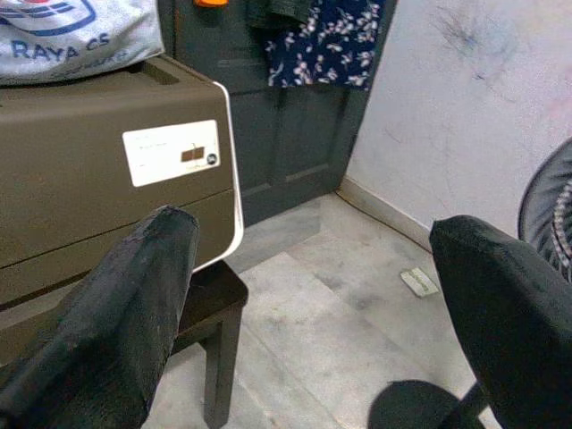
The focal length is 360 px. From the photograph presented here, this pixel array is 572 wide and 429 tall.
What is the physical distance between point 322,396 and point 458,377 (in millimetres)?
367

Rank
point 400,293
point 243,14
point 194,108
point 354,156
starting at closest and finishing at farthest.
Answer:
point 194,108, point 243,14, point 400,293, point 354,156

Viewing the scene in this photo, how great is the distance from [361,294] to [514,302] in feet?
3.552

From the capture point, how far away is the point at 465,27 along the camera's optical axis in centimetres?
106.9

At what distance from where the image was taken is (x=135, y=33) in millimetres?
372

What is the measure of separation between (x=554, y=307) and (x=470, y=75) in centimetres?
123.0

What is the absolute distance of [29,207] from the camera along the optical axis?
0.270m

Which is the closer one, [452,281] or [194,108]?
[452,281]

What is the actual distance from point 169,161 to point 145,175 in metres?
0.026

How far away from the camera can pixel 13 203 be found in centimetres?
26.3

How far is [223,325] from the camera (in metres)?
0.514

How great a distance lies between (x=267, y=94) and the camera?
3.334 ft

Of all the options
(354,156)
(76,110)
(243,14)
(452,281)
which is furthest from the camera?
(354,156)

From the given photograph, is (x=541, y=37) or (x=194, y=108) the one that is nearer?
(x=194, y=108)

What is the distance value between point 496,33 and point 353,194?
711mm

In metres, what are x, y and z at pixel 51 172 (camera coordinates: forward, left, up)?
(0.273, 0.175, 0.029)

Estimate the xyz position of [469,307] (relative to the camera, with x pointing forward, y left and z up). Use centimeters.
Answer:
(8.2, -4.1, -2.1)

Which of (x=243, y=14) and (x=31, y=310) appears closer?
(x=31, y=310)

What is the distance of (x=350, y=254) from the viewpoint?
4.091 feet

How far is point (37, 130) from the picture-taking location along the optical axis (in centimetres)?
26.2

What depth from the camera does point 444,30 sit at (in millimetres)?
1112

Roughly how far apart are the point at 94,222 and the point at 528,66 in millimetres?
1138

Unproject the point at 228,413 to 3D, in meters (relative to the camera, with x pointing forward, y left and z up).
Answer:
(0.706, 0.110, -0.390)
